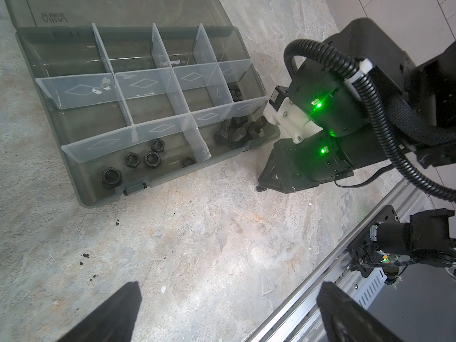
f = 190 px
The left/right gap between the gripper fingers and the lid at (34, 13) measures 24 cm left.
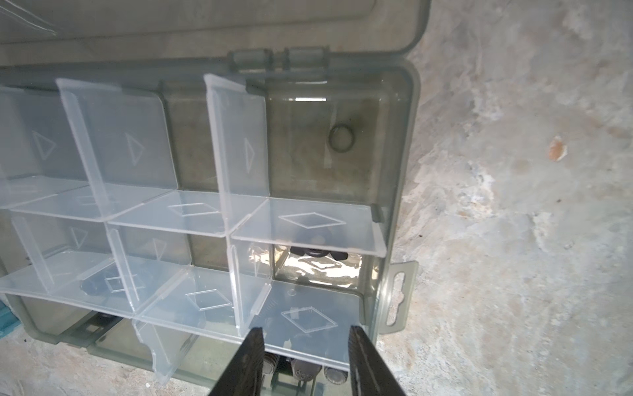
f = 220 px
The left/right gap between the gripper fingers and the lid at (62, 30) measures 18 cm left.
